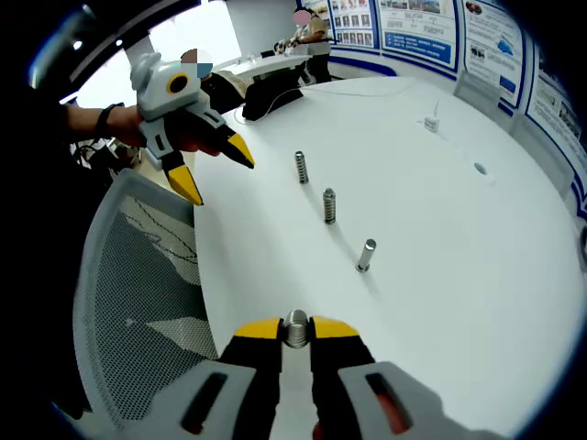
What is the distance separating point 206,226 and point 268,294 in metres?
0.161

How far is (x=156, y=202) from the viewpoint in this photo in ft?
0.904

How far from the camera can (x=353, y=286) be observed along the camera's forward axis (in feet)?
0.686

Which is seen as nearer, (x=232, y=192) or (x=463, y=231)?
(x=463, y=231)

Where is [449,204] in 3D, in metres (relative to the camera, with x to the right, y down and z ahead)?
(0.250, -0.037, 0.242)

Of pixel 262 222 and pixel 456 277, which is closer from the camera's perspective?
pixel 456 277

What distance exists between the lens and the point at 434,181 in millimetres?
273

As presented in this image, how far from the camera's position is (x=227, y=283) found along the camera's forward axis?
23.5 centimetres

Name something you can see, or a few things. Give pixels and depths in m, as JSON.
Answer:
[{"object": "spring", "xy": [295, 328], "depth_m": 0.100}, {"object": "bare pin", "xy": [367, 255], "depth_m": 0.182}]

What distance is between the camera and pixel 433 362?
13.6 cm

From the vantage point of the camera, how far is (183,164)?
6.62 inches

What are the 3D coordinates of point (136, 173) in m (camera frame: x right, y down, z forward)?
(-0.280, -0.094, 0.239)

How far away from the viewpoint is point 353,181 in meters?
0.299

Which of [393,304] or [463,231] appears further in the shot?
[463,231]

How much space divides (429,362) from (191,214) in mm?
447

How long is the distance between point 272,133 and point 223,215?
0.841 ft

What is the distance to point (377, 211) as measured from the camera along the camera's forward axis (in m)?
0.260

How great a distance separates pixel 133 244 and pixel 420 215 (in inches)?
17.24
